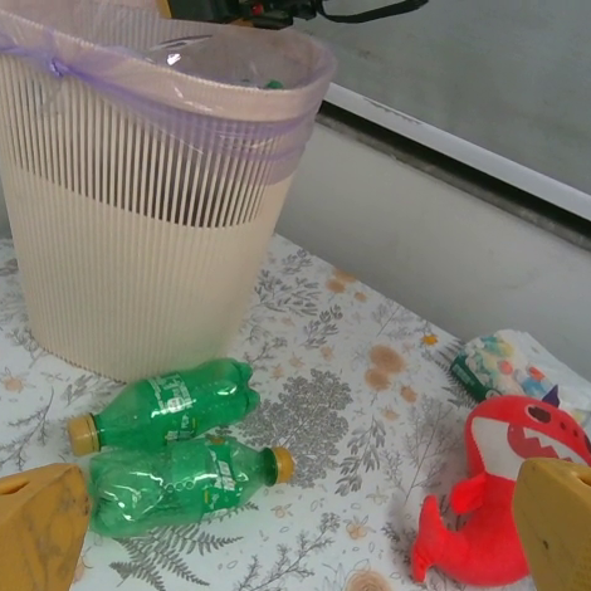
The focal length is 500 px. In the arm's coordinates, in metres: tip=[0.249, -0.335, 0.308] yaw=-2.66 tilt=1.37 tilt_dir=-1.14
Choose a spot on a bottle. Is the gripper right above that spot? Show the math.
Bottle: pixel (142, 491)
Going straight down, the gripper lands: below the image
Offset right in the image ≈ -0.051 m
Offset up in the image ≈ 0.140 m
Image right, in the arm's axes = (cos(yaw), sin(yaw)) = (cos(-2.66), sin(-2.66)) = (-0.886, -0.463)
Image up, in the arm's axes = (-sin(yaw), cos(yaw)) = (0.463, -0.886)
Move = offset right * image right + offset up * image up = -0.051 * (-0.886, -0.463) + 0.140 * (0.463, -0.886) = (0.110, -0.100) m
Goal = tip + move = (0.249, -0.335) + (0.110, -0.100) = (0.359, -0.435) m
Length of the move = sqrt(0.110^2 + (-0.100)^2) = 0.149 m
Lined up (within 0.02 m)? 0.149 >= 0.02, so no
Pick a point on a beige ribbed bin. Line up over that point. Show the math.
Beige ribbed bin: pixel (146, 170)
Going straight down, the gripper lands: below the image
Offset right in the image ≈ -0.086 m
Offset up in the image ≈ 0.254 m
Image right, in the arm's axes = (cos(yaw), sin(yaw)) = (cos(-2.66), sin(-2.66)) = (-0.886, -0.463)
Image up, in the arm's axes = (-sin(yaw), cos(yaw)) = (0.463, -0.886)
Move = offset right * image right + offset up * image up = -0.086 * (-0.886, -0.463) + 0.254 * (0.463, -0.886) = (0.194, -0.185) m
Goal = tip + move = (0.249, -0.335) + (0.194, -0.185) = (0.443, -0.520) m
Length of the move = sqrt(0.194^2 + (-0.185)^2) = 0.268 m
Already lined up (within 0.02 m)? 0.268 >= 0.02, so no
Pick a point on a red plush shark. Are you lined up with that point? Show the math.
Red plush shark: pixel (512, 430)
Going straight down, the gripper lands: below the image
Offset right in the image ≈ 0.253 m
Offset up in the image ≈ 0.231 m
Image right, in the arm's axes = (cos(yaw), sin(yaw)) = (cos(-2.66), sin(-2.66)) = (-0.886, -0.463)
Image up, in the arm's axes = (-sin(yaw), cos(yaw)) = (0.463, -0.886)
Move = offset right * image right + offset up * image up = 0.253 * (-0.886, -0.463) + 0.231 * (0.463, -0.886) = (-0.117, -0.322) m
Goal = tip + move = (0.249, -0.335) + (-0.117, -0.322) = (0.132, -0.657) m
Length of the move = sqrt((-0.117)^2 + (-0.322)^2) = 0.343 m
Lined up (within 0.02 m)? 0.343 >= 0.02, so no
